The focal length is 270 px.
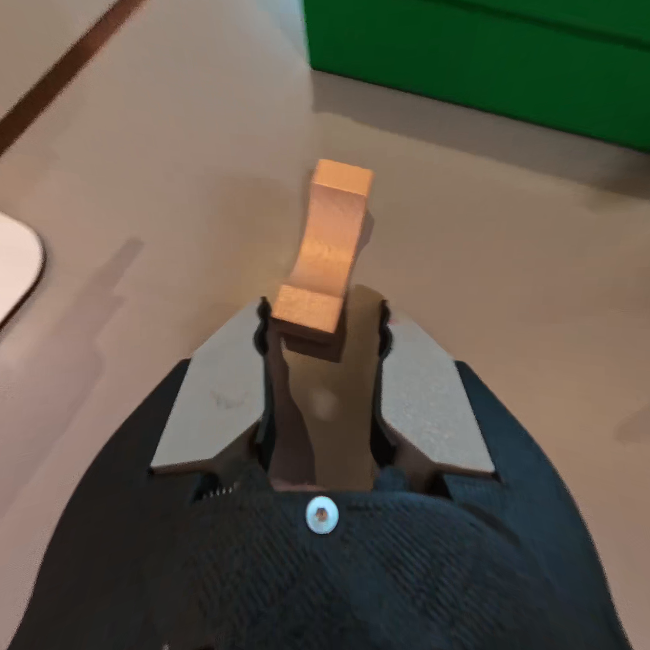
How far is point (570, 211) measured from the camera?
17.3 centimetres

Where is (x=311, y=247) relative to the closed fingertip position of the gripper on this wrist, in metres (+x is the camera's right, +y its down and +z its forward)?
(-0.007, -0.027, -0.005)

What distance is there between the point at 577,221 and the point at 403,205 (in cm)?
10.9

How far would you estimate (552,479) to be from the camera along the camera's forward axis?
59 mm

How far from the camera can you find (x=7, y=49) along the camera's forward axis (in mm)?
196

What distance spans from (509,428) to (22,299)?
233mm

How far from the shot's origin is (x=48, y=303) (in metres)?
0.151

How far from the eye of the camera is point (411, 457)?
66mm

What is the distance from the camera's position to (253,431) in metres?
0.069

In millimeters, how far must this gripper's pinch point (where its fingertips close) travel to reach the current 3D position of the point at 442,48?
167

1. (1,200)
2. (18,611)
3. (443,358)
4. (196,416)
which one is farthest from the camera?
(1,200)

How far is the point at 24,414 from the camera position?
137 millimetres

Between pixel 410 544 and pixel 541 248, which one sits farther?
pixel 541 248

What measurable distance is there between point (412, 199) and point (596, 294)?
4.76 inches

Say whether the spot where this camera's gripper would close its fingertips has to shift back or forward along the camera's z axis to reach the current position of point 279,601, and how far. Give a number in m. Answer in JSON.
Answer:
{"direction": "back", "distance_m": 0.112}

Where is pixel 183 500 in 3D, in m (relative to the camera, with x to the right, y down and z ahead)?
(-0.029, 0.036, 0.055)

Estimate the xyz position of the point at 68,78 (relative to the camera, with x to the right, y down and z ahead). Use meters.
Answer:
(-0.179, -0.173, 0.191)

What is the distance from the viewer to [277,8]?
21.3cm

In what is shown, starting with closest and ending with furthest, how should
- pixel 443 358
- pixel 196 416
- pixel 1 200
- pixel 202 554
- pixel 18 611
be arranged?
pixel 202 554, pixel 196 416, pixel 443 358, pixel 18 611, pixel 1 200

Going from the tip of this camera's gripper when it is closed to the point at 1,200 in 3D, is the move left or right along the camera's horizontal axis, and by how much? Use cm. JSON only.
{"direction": "left", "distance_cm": 19.6}

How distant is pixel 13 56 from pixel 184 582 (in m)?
0.342

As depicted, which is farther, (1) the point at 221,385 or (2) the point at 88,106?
(2) the point at 88,106

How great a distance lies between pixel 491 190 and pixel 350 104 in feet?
0.373

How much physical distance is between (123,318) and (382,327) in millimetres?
139

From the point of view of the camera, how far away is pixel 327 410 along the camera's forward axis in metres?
0.140

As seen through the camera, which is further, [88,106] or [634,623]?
[88,106]

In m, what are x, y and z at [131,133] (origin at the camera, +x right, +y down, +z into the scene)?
(-0.128, -0.127, 0.181)
